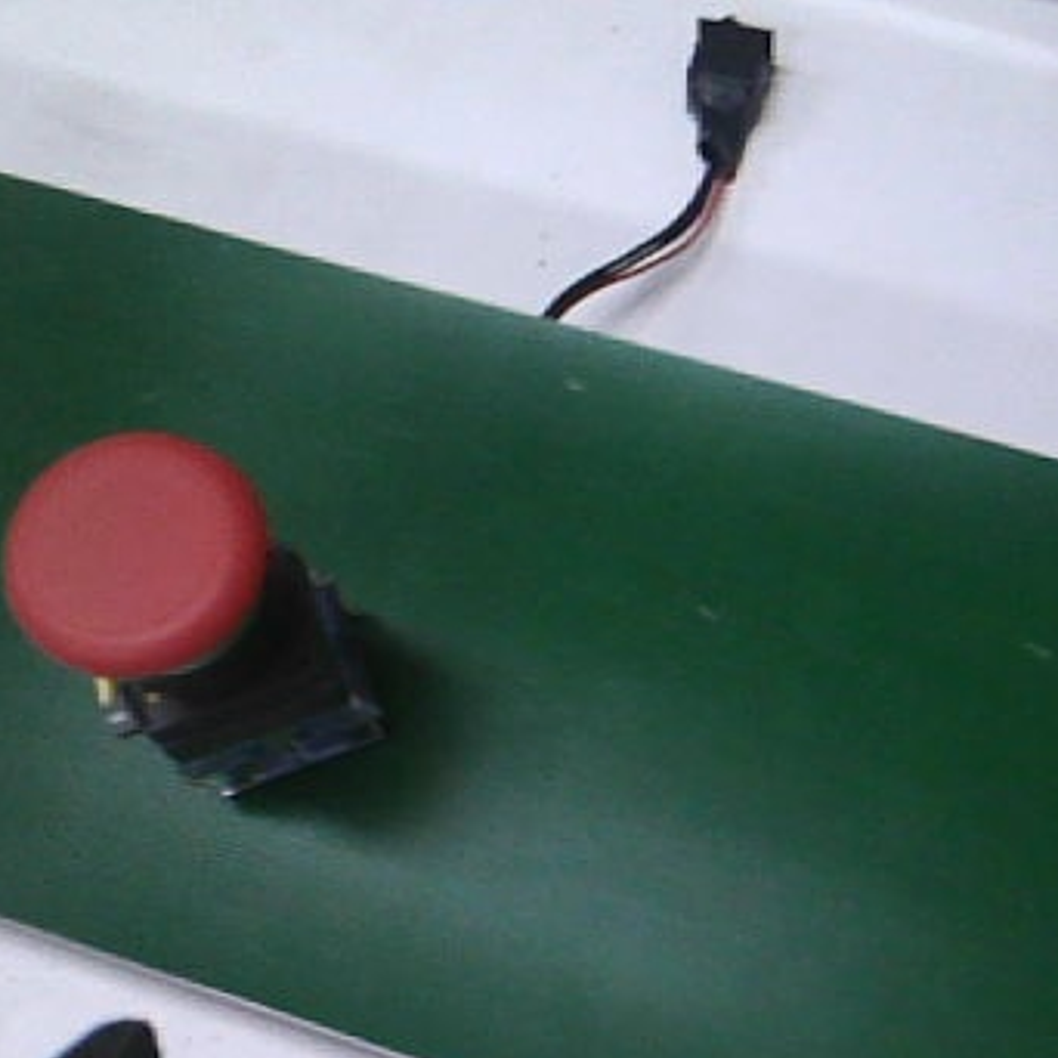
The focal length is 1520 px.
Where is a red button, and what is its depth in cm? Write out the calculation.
Pixel: (137, 552)
Endpoints: (4, 555), (267, 555)
Span in pixels = 267 - 4 = 263 px
Physical span ≈ 3.6 cm
Depth = focal length · physical span / span in pixels = 1520 · 3.6 / 263 = 20.8 cm
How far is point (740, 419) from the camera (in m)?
0.301
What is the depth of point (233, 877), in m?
0.279
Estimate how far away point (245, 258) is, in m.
0.319
